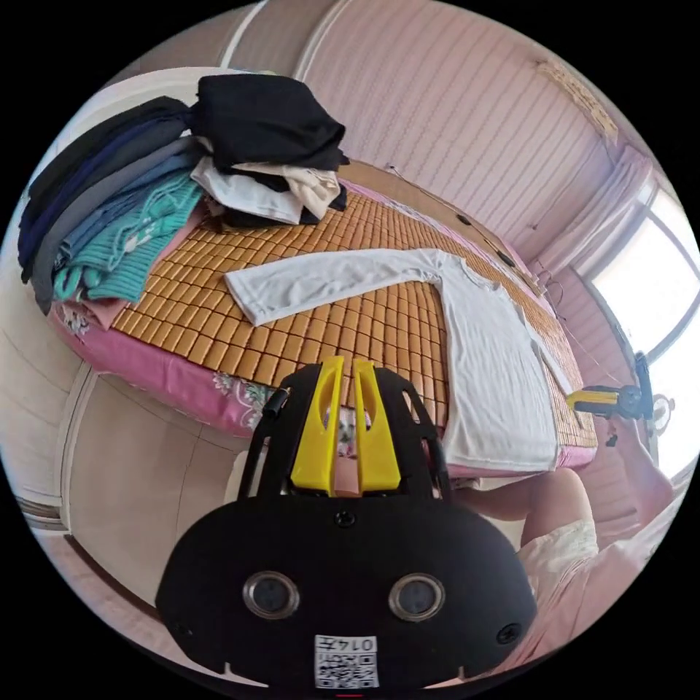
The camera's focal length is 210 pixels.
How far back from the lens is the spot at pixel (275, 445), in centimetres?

6.9 centimetres.

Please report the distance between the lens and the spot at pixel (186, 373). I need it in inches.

8.9 inches.

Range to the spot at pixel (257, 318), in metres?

0.282 metres.

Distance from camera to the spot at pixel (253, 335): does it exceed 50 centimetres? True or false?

False.

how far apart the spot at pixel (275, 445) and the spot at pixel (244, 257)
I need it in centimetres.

39.0 centimetres.

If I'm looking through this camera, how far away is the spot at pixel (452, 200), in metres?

1.373 metres.

